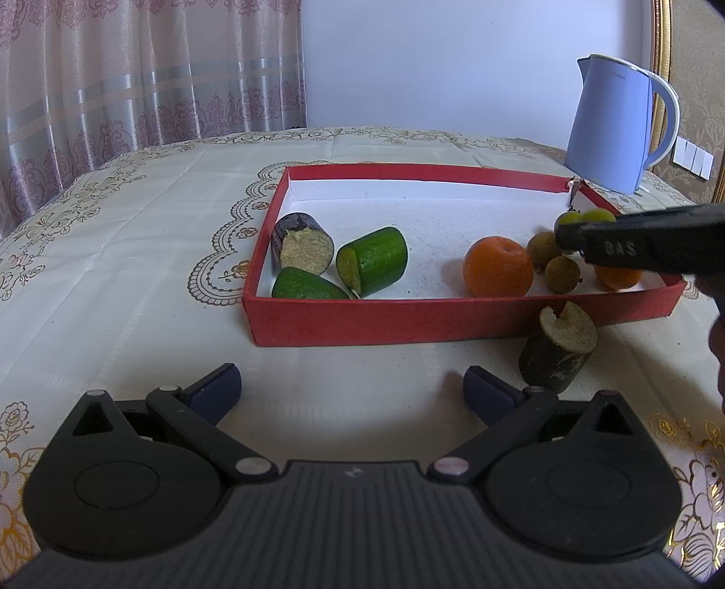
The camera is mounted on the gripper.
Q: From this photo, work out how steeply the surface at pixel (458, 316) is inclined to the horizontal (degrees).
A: 83
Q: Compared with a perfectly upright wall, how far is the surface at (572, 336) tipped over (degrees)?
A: 88
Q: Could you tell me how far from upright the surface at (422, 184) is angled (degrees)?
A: 17
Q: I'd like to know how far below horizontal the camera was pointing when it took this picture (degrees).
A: 40
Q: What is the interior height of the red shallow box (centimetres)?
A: 3.1
